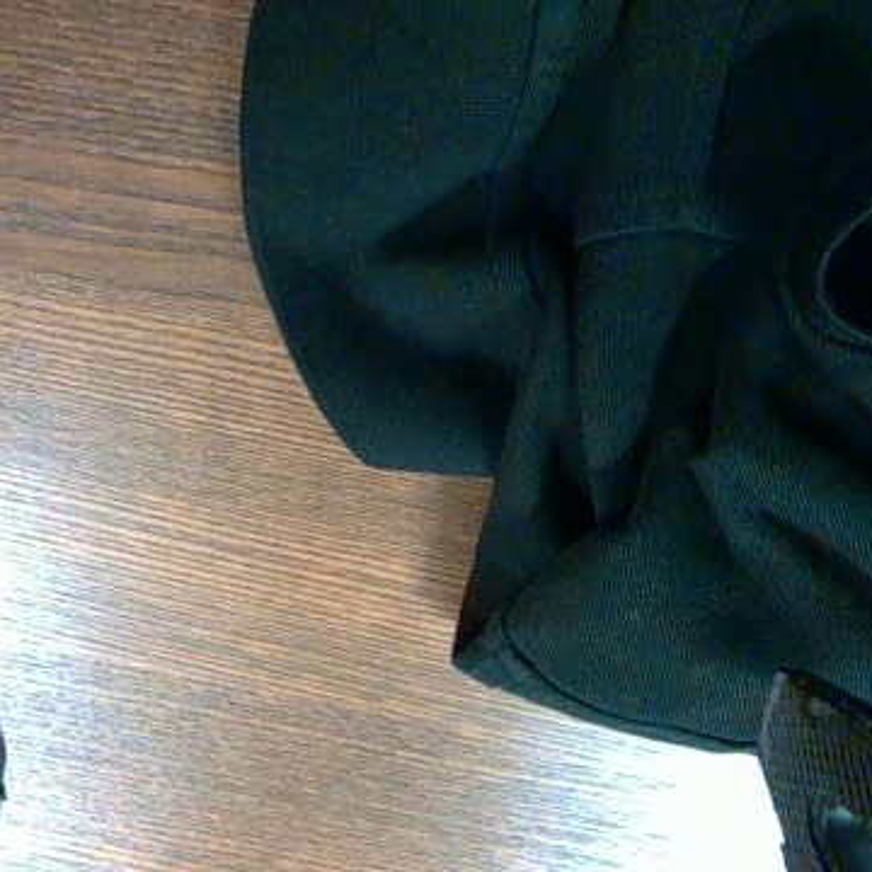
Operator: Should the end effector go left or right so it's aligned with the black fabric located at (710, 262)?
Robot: right
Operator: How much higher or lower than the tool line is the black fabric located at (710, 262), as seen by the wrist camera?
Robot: 36 mm up
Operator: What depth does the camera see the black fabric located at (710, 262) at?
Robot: around 152 mm
